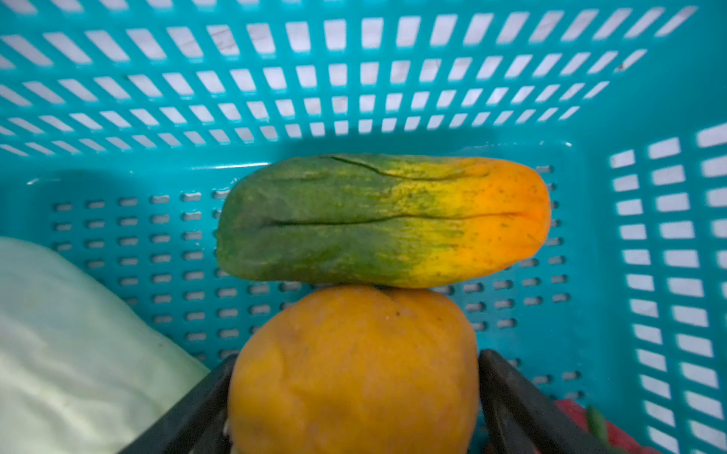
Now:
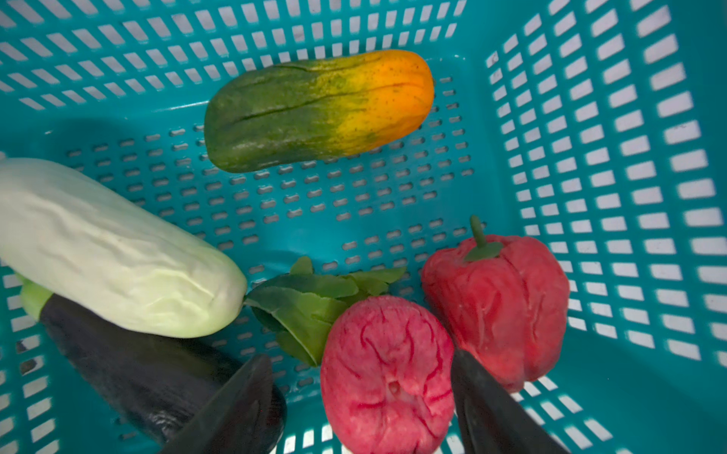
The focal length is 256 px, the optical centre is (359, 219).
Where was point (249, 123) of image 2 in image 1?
[284, 229]
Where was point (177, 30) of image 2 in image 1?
[203, 89]
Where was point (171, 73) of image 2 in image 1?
[191, 132]
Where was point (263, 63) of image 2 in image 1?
[312, 131]
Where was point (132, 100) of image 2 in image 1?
[140, 155]
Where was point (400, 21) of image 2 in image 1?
[508, 99]
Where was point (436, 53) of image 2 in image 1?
[539, 136]
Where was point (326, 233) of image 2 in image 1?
hidden
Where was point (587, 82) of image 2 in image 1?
out of view
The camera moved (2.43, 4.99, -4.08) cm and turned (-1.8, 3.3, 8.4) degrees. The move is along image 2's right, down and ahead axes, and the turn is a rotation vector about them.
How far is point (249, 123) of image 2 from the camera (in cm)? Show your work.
Same point in image 1: (284, 229)
Lens distortion: small
With the camera's turn undone = (284, 229) rotated by (1.8, -3.3, -8.4) degrees = (270, 233)
Parallax in y = 233 - 123 = 110 px
Pixels from centre = 233 - 219 = 14 px
Depth = (focal length × move down - pixels from centre × move ahead) / parallax = (256 × 4.99 - 14 × (-4.08)) / 110 = (1277.44 - (-57.12)) / 110 = 1334.56 / 110 = 12.1 cm
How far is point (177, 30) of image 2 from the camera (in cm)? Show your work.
Same point in image 1: (203, 89)
Lens distortion: small, but non-square pixels can throw off triangulation
Depth by eye ≈ 12.2 cm
